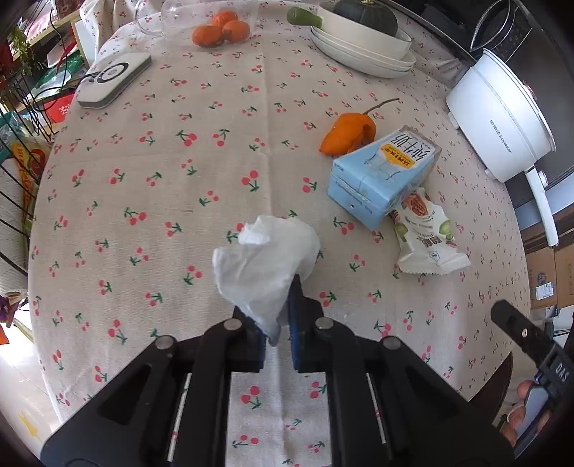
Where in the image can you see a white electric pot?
[498, 115]

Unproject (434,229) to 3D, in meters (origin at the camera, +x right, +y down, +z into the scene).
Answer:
(0.148, 0.003, 0.171)

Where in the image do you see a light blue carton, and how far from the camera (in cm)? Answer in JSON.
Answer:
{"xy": [384, 179], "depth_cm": 12.7}

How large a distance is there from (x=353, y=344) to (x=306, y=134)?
168mm

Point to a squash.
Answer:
(367, 17)

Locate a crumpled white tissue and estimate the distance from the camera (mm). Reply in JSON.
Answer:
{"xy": [265, 262], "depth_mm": 105}

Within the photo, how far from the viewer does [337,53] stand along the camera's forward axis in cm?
22.1

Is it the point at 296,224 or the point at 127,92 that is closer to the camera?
the point at 296,224

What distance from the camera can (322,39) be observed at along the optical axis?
0.711ft

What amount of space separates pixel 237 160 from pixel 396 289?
0.523 feet

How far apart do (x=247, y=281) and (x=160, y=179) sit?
0.102 m

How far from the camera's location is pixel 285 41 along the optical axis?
235 mm

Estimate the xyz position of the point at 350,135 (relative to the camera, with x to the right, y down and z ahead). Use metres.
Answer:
(0.059, -0.073, 0.161)

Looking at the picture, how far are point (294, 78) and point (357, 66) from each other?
4.17 inches

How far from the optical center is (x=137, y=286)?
117mm

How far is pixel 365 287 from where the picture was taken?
0.147 m

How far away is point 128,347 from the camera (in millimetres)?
102

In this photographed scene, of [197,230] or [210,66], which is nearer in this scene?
[197,230]

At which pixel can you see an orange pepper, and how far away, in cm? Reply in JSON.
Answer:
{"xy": [348, 132], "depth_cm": 16.1}

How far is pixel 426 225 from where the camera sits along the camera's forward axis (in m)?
0.174

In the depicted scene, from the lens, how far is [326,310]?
13.7cm

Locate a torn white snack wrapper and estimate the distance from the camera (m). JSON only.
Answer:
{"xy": [426, 234], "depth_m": 0.169}

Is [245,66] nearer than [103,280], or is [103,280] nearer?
[103,280]
